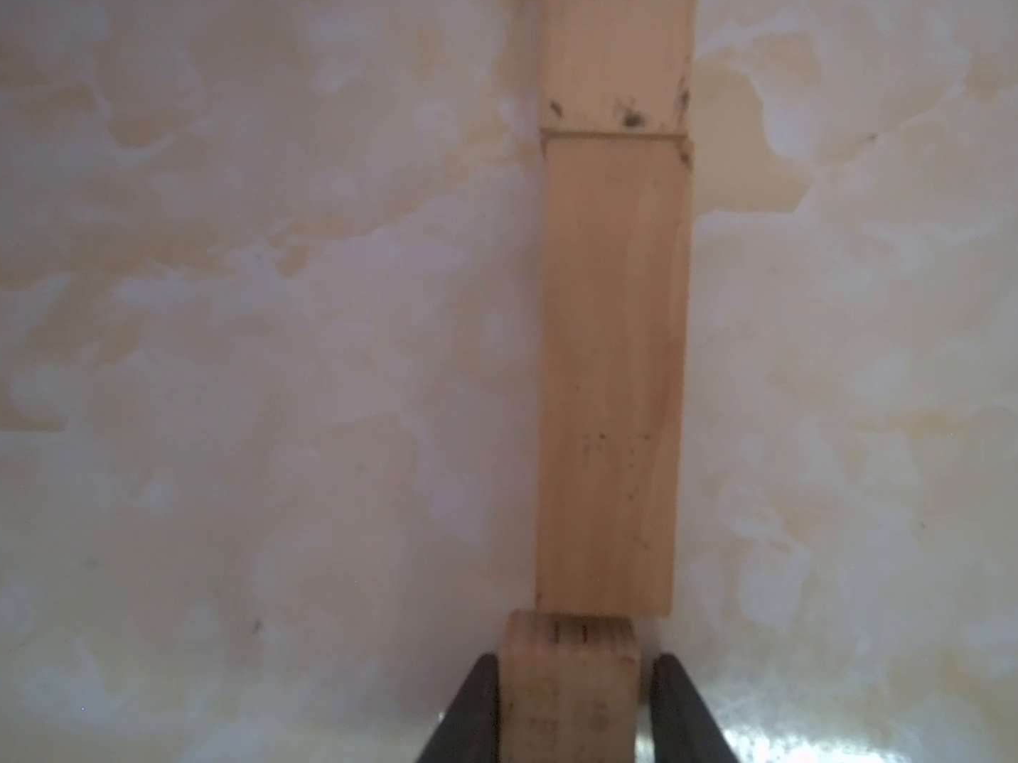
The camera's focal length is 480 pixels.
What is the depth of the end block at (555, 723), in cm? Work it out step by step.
True span: about 2.3 cm
Edge pixels: (500, 723), (636, 723)
Span in the image = 636 - 500 = 136 px
Distance from the camera = focal length * true span / span in the image = 480 * 2.3 / 136 = 8.1 cm
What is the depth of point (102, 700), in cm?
9.7
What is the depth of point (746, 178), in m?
0.089
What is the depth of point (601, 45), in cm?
7.3
